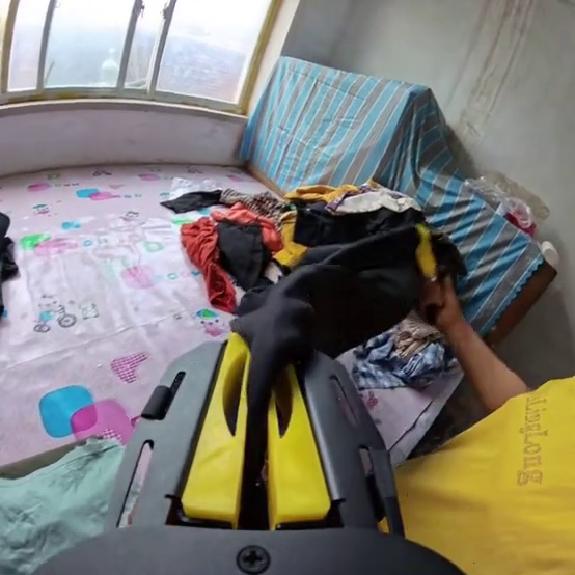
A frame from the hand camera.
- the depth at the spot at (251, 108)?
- 2.30 meters
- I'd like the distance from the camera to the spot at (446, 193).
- 1.47 meters
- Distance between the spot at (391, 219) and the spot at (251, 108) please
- 1.75 meters
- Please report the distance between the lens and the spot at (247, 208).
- 1.62 meters
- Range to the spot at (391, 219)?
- 1.31 meters
